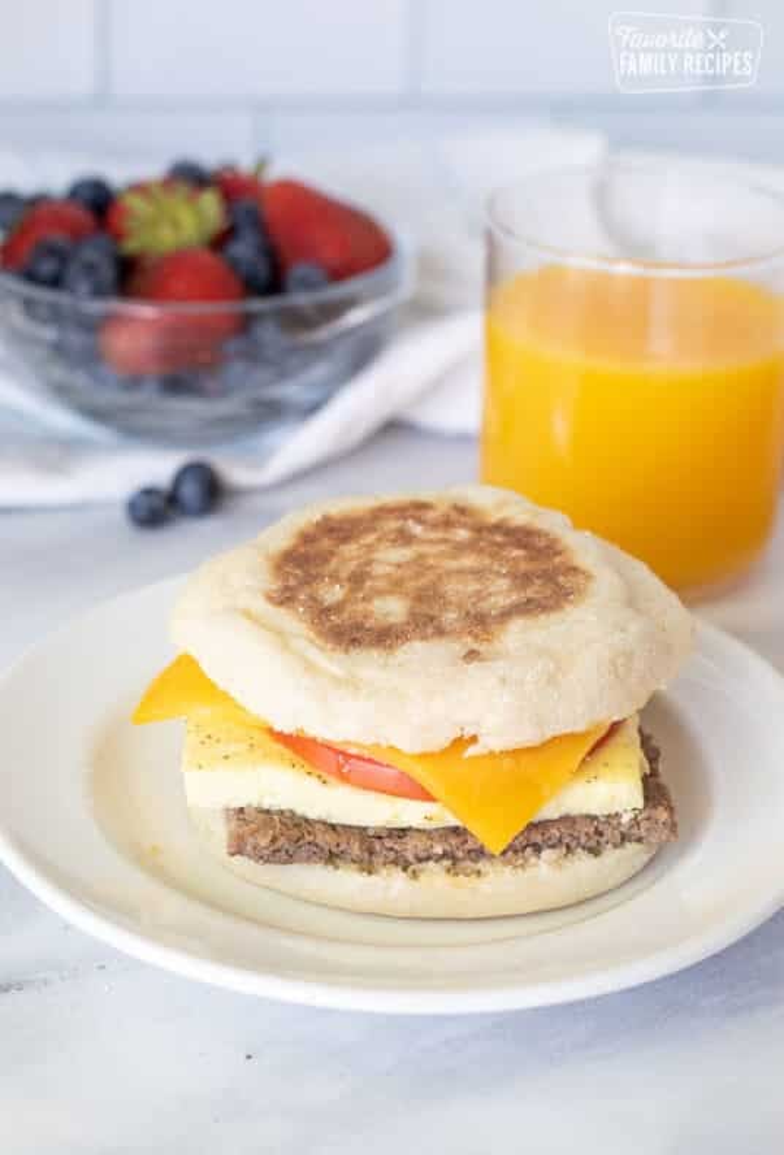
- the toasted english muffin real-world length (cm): 10
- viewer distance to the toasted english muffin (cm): 48
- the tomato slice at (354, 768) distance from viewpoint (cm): 47
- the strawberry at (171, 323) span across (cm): 3
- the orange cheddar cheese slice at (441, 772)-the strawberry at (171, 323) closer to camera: orange cheddar cheese slice
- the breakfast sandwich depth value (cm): 46
